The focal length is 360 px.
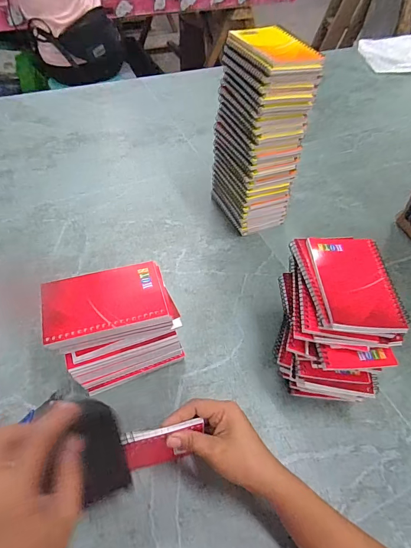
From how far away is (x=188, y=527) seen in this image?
38.2 cm

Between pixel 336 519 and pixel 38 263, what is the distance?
537 mm

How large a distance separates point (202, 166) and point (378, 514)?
0.661 meters

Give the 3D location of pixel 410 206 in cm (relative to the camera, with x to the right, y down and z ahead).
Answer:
(36.9, -12.0, 64.1)

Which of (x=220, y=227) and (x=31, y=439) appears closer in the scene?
(x=31, y=439)

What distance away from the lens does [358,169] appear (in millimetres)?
802

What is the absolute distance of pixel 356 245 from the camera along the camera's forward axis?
17.36 inches

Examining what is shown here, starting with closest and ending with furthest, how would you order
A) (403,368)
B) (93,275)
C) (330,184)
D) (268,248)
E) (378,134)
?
1. (93,275)
2. (403,368)
3. (268,248)
4. (330,184)
5. (378,134)

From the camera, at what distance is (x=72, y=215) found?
684 millimetres

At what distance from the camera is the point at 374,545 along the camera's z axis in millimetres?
332

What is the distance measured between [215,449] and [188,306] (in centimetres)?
24.2

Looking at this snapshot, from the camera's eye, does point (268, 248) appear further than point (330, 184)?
No

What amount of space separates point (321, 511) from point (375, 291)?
0.230 m

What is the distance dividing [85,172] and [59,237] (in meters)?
0.200

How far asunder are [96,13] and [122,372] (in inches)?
63.55

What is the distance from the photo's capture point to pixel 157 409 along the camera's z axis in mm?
459

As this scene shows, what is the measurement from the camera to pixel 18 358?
0.491 meters

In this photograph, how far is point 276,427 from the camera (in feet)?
1.466

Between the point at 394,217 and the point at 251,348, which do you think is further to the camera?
the point at 394,217

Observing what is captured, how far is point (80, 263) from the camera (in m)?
0.606

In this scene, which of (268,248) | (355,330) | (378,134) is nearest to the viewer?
(355,330)

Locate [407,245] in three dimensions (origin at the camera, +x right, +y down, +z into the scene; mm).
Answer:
(372, -52, 659)

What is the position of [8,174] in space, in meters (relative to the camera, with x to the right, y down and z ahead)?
(-0.418, -0.211, 0.758)
